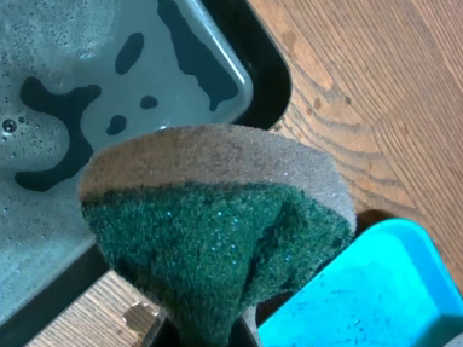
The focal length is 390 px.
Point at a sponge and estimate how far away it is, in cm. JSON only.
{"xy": [218, 208], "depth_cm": 7.0}
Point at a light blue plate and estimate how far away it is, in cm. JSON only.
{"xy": [376, 313], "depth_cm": 32.4}
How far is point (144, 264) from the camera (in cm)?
7.5
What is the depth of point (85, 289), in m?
0.207
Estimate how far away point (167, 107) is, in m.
0.236
